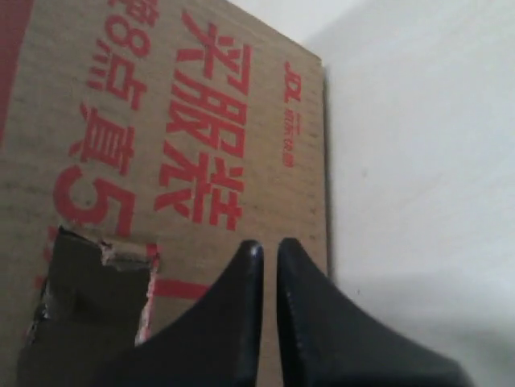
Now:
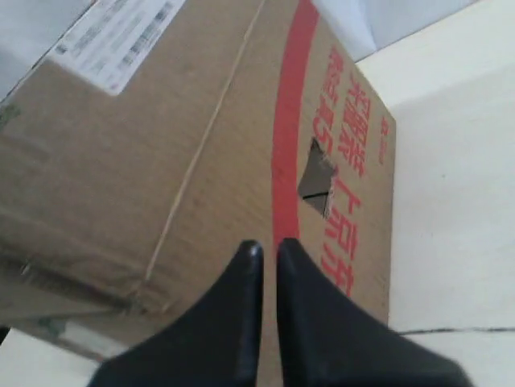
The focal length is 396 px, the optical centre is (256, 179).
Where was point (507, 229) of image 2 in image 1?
[476, 269]
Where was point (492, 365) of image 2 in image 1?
out of view
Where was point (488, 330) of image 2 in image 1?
out of view
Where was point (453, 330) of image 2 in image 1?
out of view
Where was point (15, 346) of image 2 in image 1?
out of view
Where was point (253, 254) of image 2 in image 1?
on the gripper
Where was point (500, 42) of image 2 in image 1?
out of view
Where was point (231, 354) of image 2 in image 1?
on the gripper
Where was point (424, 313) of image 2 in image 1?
out of view
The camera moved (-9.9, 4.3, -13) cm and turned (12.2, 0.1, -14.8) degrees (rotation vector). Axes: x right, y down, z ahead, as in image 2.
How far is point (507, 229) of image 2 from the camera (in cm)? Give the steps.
Same point in image 1: (476, 269)
Lens distortion: small
Corrected for the turn = (476, 269) rotated by (-12.2, -0.1, 14.8) degrees = (451, 423)
Disparity in y = 423 - 229 = 194 px
Pixels from centre = 423 - 179 = 244 px
Depth = (focal length * move down - pixels from centre * move ahead) / disparity = (396 * 4.3 - 244 * (-13)) / 194 = (1702.8 - (-3172)) / 194 = 4874.8 / 194 = 25.1 cm
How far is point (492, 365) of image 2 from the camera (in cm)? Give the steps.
Same point in image 1: out of view, so can't triangulate
Estimated depth ~ 21.3 cm
